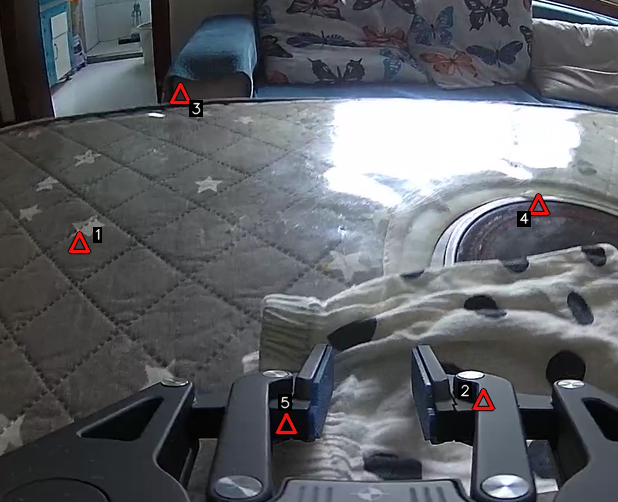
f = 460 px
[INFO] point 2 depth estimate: 9 centimeters
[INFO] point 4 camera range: 34 centimeters
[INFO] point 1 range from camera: 29 centimeters
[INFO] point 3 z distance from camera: 109 centimeters
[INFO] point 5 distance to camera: 10 centimeters
